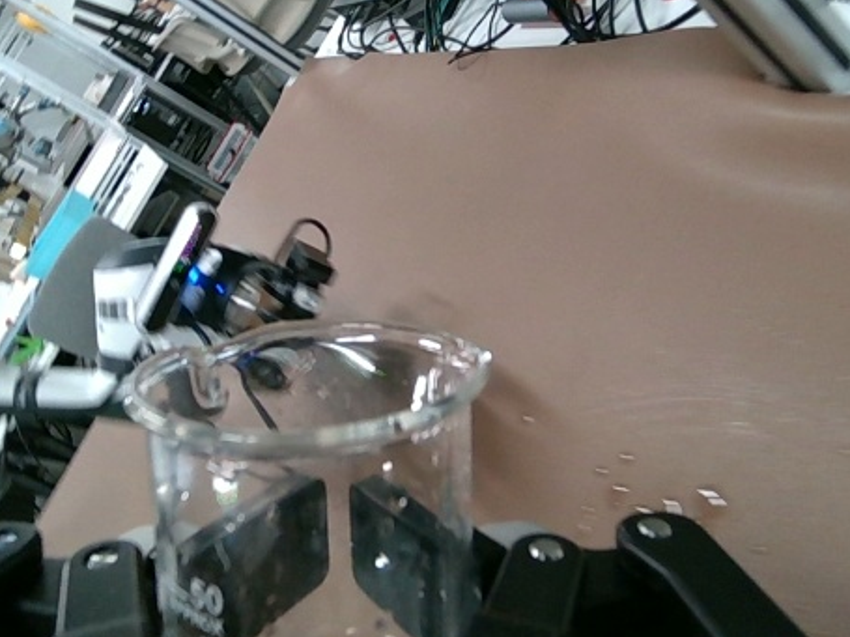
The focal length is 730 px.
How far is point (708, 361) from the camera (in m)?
0.429
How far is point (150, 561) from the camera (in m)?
0.111
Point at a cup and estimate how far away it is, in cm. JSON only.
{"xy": [309, 445], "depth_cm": 9.7}
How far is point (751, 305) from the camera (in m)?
0.424
